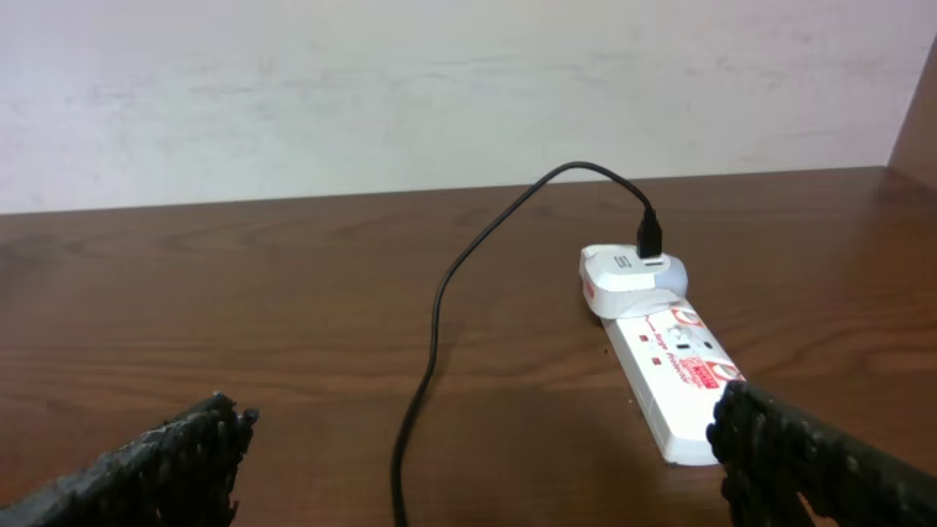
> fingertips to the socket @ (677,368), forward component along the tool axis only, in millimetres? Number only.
167
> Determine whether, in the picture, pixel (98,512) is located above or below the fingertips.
below
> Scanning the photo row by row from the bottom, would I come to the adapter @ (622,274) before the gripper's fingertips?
no
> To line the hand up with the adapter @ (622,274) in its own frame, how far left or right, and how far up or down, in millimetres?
right 109, down 75
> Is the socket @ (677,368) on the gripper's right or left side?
right
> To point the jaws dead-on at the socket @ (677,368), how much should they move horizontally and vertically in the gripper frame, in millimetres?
right 130, down 110
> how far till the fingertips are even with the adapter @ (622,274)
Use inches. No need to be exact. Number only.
9
